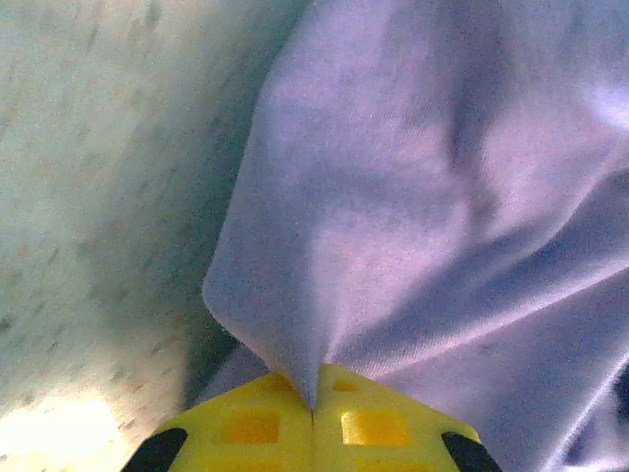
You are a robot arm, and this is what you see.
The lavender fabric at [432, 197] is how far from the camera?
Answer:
5.5 in.
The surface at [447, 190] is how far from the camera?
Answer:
5.6 in.
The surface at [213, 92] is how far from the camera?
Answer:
4.4 in.
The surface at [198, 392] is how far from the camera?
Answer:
4.8 in.
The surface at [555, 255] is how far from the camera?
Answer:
6.3 in.
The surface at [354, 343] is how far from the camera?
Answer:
5.0 in.
